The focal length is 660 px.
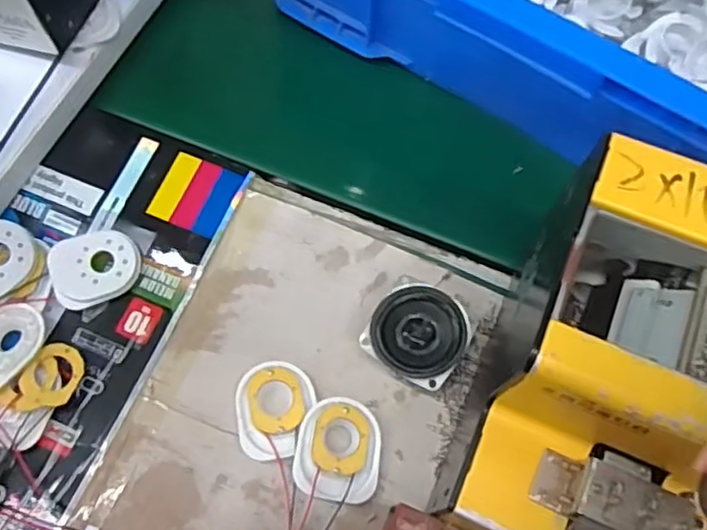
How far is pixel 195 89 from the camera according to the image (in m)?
0.561

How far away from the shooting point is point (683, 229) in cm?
29.9

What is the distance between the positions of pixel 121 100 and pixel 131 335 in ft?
0.681

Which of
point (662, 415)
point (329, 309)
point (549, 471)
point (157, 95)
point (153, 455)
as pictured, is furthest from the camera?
point (157, 95)

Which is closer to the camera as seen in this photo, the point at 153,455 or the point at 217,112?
the point at 153,455

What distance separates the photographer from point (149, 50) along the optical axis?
0.519m

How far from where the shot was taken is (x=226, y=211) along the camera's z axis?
445 millimetres

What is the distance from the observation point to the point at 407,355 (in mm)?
394

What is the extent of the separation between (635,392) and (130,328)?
294 millimetres

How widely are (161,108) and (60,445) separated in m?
0.291

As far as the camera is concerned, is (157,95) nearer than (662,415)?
No

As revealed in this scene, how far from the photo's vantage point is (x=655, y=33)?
42.7 cm

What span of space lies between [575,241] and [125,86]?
0.377m

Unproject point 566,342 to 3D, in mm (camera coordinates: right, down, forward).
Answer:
(84, 31, 272)

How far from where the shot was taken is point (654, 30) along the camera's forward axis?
42.8 centimetres

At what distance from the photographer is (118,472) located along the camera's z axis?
380 millimetres

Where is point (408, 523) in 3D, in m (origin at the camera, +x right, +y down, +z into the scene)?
(0.027, 0.131, 0.339)

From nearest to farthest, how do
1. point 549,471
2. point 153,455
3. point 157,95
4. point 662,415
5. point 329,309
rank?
point 662,415 < point 549,471 < point 153,455 < point 329,309 < point 157,95

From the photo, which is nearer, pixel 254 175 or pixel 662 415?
pixel 662 415

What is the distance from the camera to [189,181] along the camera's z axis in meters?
0.454

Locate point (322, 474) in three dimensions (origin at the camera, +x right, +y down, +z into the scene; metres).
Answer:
(-0.018, 0.119, 0.376)

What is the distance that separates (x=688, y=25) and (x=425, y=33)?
0.165 m

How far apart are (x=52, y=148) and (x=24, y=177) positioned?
1.18 inches
